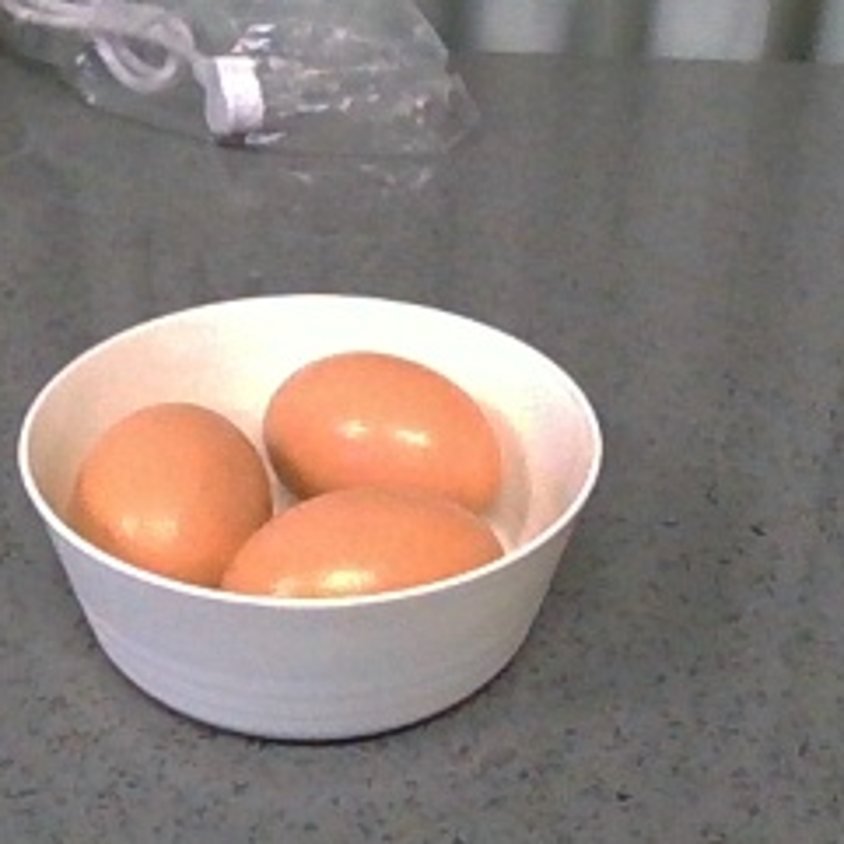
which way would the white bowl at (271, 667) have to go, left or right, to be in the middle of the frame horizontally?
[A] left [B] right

B

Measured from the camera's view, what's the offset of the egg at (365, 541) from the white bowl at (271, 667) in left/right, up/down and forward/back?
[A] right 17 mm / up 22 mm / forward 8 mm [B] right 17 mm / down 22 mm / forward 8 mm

A

